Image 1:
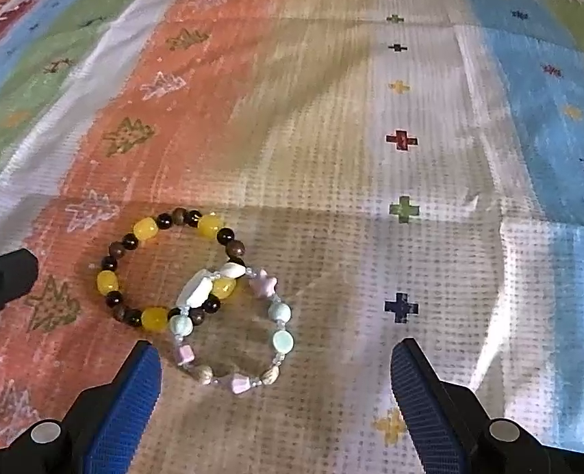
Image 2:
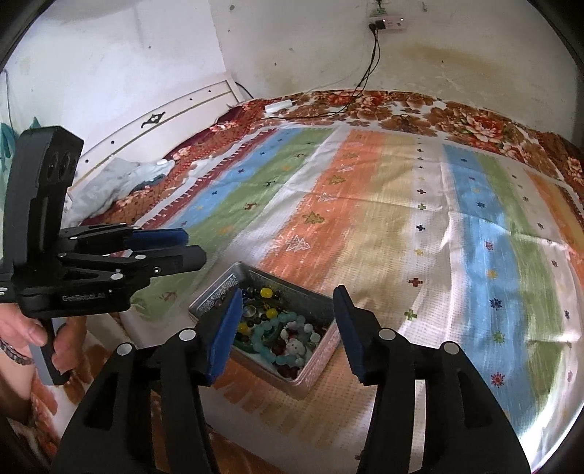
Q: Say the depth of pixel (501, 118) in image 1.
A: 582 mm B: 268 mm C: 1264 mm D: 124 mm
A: B: 268 mm
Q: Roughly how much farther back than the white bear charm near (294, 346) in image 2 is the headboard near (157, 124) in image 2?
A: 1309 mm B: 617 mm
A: B: 617 mm
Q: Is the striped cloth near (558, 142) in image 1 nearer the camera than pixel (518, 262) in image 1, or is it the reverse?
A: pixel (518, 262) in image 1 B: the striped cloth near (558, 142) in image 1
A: A: pixel (518, 262) in image 1
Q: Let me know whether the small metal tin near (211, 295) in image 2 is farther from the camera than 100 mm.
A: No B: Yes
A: B: Yes
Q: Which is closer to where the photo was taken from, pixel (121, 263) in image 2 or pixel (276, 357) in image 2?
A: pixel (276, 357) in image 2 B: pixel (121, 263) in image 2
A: B: pixel (121, 263) in image 2
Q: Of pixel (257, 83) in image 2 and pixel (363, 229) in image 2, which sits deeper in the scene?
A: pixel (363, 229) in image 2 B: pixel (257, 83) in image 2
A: B: pixel (257, 83) in image 2
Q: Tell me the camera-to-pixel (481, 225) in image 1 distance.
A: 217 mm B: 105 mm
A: A: 217 mm
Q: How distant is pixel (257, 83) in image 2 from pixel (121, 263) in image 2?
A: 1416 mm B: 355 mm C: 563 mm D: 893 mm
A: A: 1416 mm
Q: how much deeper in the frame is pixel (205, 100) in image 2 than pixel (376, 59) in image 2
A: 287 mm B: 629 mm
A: A: 287 mm
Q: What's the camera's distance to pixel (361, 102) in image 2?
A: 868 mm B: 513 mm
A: A: 868 mm
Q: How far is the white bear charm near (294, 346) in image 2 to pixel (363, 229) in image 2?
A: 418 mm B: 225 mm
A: B: 225 mm
